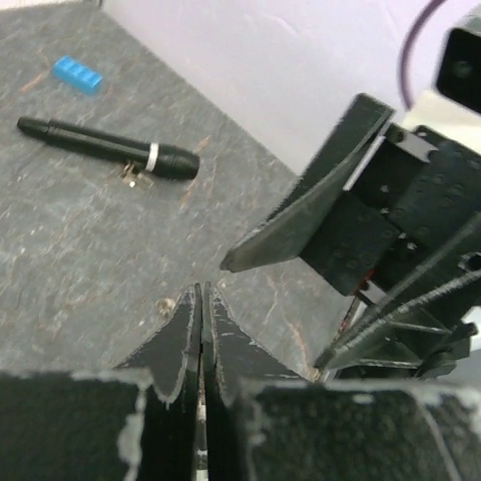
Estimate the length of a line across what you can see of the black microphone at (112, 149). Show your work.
Physical size ≈ 23.2 cm
Edge pixels: (19, 129), (199, 168)
Apparent size = sqrt((199 - 19)^2 + (168 - 129)^2) = 184 px
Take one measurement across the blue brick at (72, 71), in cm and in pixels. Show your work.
Physical size ≈ 6.8 cm
Edge pixels: (56, 63), (98, 86)
Apparent size = sqrt((98 - 56)^2 + (86 - 63)^2) = 48 px
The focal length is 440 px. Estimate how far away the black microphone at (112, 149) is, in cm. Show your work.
Depth = focal length * physical size / apparent size = 440 * 23.2 / 184 = 55.5 cm
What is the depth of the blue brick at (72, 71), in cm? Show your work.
Depth = focal length * physical size / apparent size = 440 * 6.8 / 48 = 62.3 cm
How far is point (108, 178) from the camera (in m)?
0.562
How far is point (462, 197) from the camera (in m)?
0.210
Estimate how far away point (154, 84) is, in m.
0.732
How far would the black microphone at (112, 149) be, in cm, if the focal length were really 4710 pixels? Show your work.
Depth = focal length * physical size / apparent size = 4710 * 23.2 / 184 = 593.9 cm
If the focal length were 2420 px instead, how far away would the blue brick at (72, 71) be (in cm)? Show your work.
Depth = focal length * physical size / apparent size = 2420 * 6.8 / 48 = 342.8 cm
